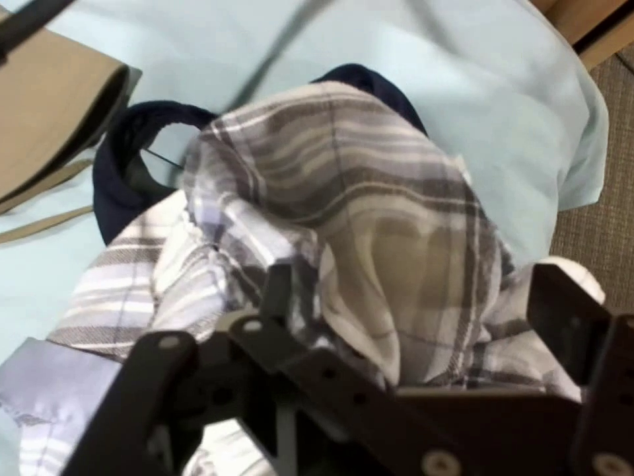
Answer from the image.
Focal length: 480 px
**Question:** Of the point at 300,288 and the point at 45,297, which lies nearer to the camera?
**Answer:** the point at 300,288

**Question:** Tell me how far into the scene the point at 552,122 sits, measured from the camera.
**Answer:** Somewhere near 0.330 metres.

**Question:** Need to know the nearer one: the point at 621,128 or the point at 393,52.
**Answer:** Should be the point at 393,52.

**Question:** Depth-wise, how much farther is the point at 7,319 than the point at 586,307?
**Answer:** Around 0.158 metres, I think.

